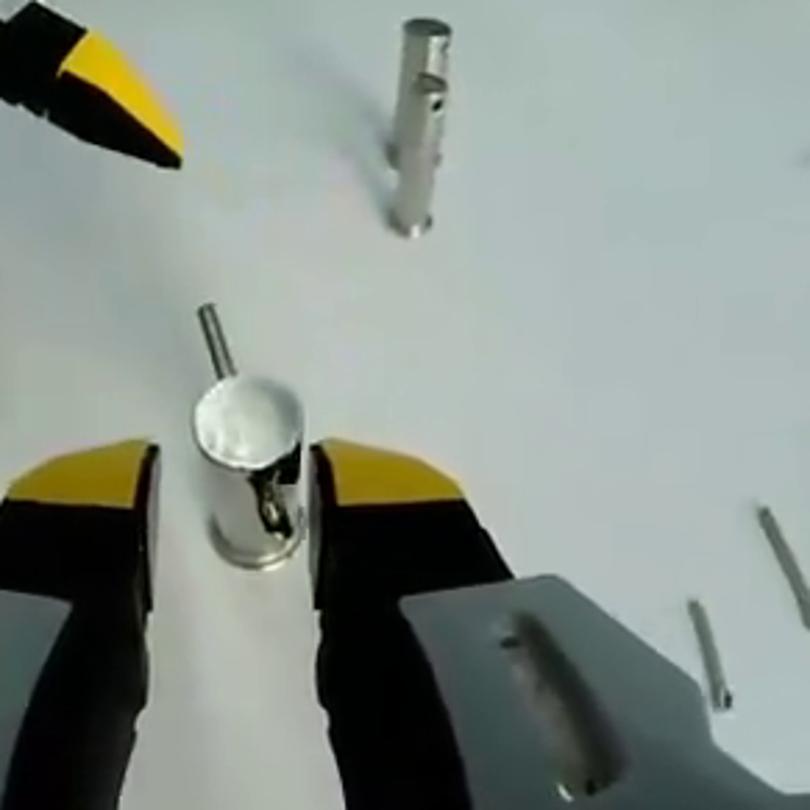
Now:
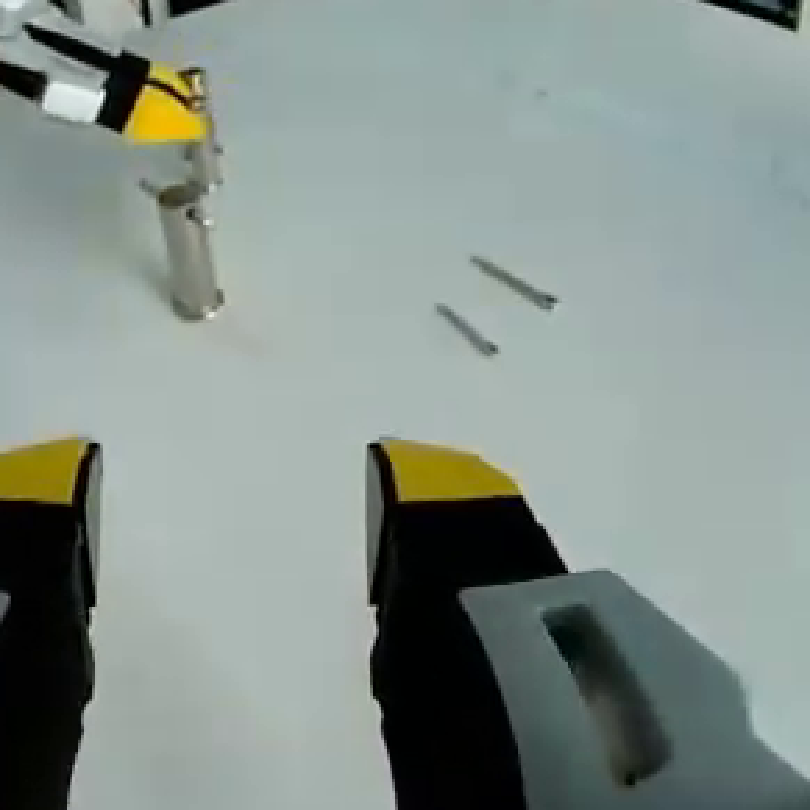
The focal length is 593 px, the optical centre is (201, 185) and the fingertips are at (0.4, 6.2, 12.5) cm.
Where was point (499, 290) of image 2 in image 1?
[776, 573]
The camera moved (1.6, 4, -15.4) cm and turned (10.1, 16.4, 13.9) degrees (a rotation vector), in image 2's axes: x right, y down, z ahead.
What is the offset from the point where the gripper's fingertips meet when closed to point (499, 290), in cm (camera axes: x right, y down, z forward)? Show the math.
In image 1: (776, 573)
Lens distortion: too large to triangulate
Estimated depth ≈ 26.3 cm
Right of the camera ≈ 14.7 cm
Down from the camera ≈ 5.2 cm
Offset = (right, down, depth) - fingertips = (14.7, 5.2, 26.3) - (0.4, 6.2, 12.5) = (14.3, -1.0, 13.8) cm
Between the fingers? no
